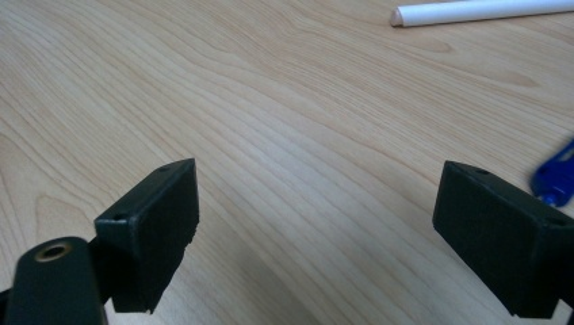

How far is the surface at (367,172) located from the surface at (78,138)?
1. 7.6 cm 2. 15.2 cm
2.
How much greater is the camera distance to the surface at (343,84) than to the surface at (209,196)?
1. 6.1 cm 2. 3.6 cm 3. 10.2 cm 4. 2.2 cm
2.
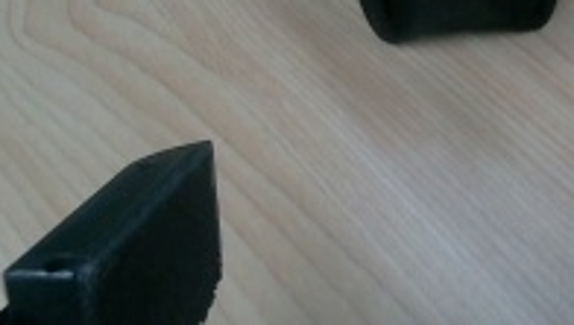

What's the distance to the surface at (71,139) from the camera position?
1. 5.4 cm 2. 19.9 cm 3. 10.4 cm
2.
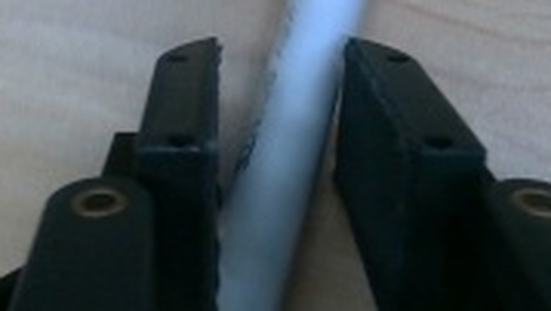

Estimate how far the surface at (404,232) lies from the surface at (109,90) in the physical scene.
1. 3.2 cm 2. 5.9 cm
2.
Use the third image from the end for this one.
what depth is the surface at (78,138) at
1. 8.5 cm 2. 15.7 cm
2.
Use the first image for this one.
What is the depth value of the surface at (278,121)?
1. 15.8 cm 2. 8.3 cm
1.
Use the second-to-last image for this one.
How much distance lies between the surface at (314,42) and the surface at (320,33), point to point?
0.4 cm.
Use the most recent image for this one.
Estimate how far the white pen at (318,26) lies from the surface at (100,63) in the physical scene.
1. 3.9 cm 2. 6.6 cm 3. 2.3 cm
1.
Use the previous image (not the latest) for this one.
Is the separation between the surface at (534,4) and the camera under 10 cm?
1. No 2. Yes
1.
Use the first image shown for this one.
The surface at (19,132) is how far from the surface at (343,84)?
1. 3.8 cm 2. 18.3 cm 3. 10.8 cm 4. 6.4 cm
2.
